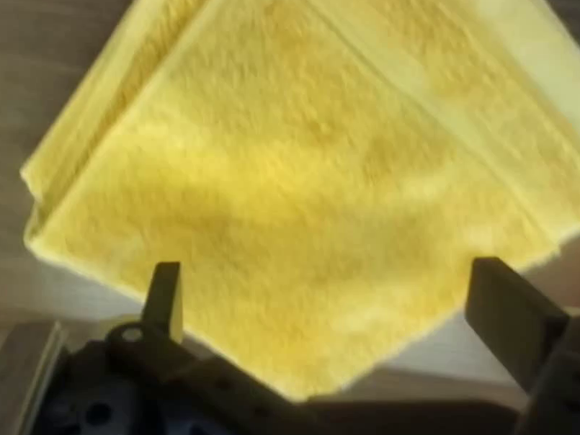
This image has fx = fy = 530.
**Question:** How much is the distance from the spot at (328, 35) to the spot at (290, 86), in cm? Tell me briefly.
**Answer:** The real-world distance between the spot at (328, 35) and the spot at (290, 86) is approximately 2.0 centimeters.

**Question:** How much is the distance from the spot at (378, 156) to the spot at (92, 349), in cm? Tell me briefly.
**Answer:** The real-world distance between the spot at (378, 156) and the spot at (92, 349) is approximately 11.9 centimeters.

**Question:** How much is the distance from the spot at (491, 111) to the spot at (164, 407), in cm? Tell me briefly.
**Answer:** The real-world distance between the spot at (491, 111) and the spot at (164, 407) is approximately 14.3 centimeters.

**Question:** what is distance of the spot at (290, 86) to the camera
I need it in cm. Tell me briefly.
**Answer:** The spot at (290, 86) is at a depth of 17.7 centimeters.

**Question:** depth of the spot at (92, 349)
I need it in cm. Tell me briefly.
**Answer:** The camera is separated from the spot at (92, 349) by 11.2 centimeters.

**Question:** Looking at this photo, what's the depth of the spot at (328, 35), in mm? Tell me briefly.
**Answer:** The spot at (328, 35) is at a depth of 169 millimeters.

